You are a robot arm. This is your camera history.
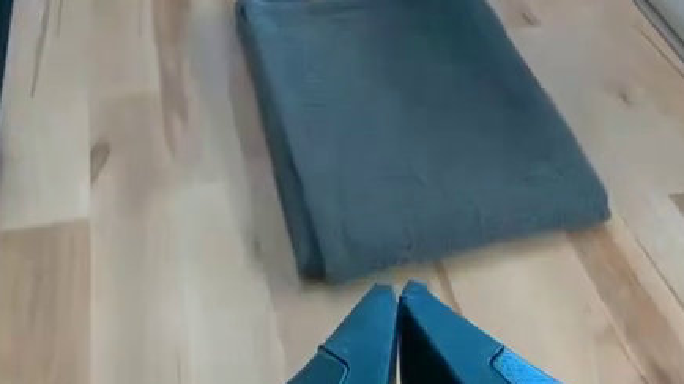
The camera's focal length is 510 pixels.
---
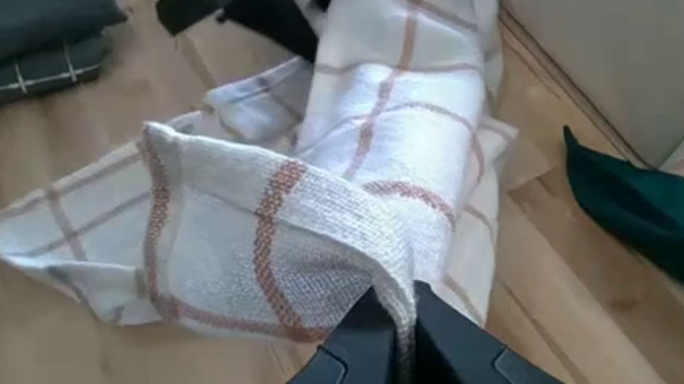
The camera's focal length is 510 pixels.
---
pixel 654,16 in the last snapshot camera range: 29.3 cm
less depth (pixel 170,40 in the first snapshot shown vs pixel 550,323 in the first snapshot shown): pixel 550,323 in the first snapshot shown
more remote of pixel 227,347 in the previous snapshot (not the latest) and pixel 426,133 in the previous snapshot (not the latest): pixel 426,133 in the previous snapshot (not the latest)
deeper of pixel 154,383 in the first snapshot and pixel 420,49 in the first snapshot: pixel 420,49 in the first snapshot
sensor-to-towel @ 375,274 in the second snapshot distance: 10.2 cm
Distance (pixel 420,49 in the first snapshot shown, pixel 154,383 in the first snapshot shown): 28.8 cm
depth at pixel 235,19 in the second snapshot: 34.7 cm
